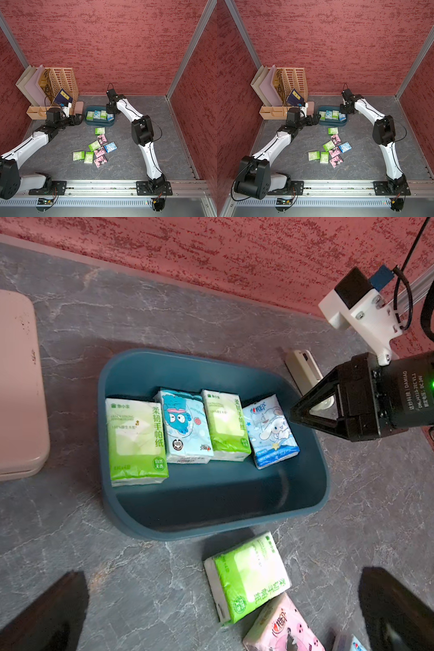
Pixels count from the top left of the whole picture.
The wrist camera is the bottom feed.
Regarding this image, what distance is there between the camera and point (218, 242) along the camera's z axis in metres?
0.44

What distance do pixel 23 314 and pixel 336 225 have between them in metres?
0.49

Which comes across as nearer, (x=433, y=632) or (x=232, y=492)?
(x=433, y=632)

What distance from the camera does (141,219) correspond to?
380 mm

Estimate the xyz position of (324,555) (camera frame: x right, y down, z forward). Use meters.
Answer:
(0.135, 0.141, 0.363)

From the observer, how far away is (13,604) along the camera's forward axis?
208mm

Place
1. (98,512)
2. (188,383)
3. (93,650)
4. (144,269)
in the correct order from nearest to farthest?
(93,650) < (98,512) < (188,383) < (144,269)

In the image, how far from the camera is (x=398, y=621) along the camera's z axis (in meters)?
0.08

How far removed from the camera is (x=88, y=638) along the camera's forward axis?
0.22 metres

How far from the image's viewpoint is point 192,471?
313 mm

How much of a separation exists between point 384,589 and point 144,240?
1.535ft

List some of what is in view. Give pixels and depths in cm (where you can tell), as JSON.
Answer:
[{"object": "teal storage box", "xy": [217, 525]}, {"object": "end light blue packet", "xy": [270, 431], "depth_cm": 35.0}]

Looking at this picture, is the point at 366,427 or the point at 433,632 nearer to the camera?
the point at 433,632

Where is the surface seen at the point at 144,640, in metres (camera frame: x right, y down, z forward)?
(-0.057, 0.153, 0.236)

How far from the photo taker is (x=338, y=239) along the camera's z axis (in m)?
0.50

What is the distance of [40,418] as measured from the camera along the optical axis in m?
0.24

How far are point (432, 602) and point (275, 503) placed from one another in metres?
0.30
